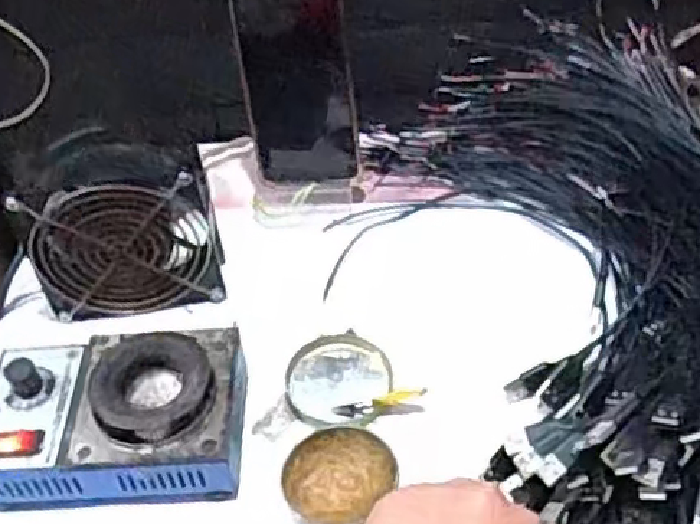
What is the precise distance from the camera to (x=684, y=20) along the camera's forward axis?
2.164ft

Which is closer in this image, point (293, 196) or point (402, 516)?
point (402, 516)

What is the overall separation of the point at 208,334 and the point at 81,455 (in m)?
0.100

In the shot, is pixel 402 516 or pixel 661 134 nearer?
pixel 402 516

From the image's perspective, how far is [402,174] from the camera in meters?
0.687

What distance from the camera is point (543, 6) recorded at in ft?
2.184

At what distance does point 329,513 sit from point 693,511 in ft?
0.603

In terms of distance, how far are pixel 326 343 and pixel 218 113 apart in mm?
241

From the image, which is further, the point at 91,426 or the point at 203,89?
the point at 203,89

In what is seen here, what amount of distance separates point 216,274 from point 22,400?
15.4 centimetres

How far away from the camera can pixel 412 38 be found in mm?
688

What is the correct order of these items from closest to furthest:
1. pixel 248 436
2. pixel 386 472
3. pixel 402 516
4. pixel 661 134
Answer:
pixel 402 516 → pixel 386 472 → pixel 248 436 → pixel 661 134

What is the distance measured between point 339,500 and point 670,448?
0.173 m

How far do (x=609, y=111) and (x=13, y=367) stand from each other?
44.0 cm

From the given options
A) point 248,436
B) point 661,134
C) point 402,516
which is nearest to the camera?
point 402,516

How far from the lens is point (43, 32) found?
66.9 centimetres

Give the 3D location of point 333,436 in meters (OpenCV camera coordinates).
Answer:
(-0.009, 0.098, 0.503)

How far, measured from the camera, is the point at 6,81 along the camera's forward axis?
27.54 inches

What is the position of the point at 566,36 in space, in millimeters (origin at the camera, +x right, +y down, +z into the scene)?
(162, -169, 665)

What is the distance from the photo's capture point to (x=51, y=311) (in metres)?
0.621

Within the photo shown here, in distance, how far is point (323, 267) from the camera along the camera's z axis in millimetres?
634

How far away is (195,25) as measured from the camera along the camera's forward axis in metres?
0.683

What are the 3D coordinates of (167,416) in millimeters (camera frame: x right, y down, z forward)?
(-100, 85, 491)
